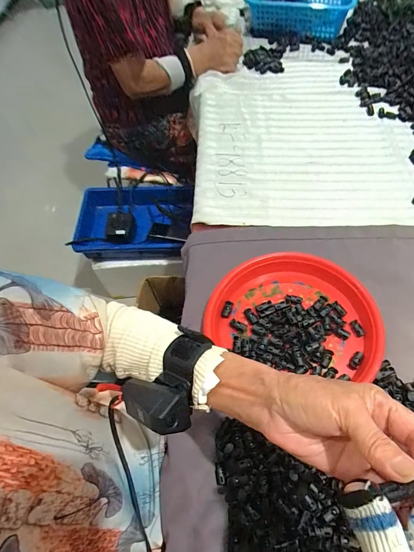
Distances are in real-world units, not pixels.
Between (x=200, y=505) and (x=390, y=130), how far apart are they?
82.4 centimetres

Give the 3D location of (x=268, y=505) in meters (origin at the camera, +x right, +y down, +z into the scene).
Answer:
(0.071, 0.269, 0.312)

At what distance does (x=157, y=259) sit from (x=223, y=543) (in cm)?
77.1

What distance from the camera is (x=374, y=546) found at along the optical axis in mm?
131

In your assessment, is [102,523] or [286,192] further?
[286,192]

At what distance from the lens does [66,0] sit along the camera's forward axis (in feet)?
2.77

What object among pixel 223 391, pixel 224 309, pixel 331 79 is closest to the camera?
pixel 223 391

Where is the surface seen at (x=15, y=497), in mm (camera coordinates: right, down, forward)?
(-130, 154, 204)

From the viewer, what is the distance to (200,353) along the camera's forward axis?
0.874 feet

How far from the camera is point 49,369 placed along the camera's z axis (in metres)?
0.26

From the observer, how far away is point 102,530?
25.7 cm

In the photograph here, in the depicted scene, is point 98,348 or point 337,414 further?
point 98,348

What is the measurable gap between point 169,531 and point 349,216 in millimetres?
570

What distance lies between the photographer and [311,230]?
56.7 cm

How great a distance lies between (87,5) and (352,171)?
2.166 feet

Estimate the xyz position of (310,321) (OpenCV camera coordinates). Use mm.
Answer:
(159, 73, 448)

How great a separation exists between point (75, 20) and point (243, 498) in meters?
1.04

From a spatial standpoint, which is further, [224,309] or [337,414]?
[224,309]

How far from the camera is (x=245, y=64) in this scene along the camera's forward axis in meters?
0.92

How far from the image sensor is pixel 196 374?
0.25 meters

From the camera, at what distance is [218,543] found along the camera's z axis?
296mm

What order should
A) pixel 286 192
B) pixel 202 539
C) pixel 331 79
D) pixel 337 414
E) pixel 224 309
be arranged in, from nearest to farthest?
pixel 337 414
pixel 202 539
pixel 224 309
pixel 286 192
pixel 331 79

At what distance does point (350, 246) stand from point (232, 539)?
47.3 cm
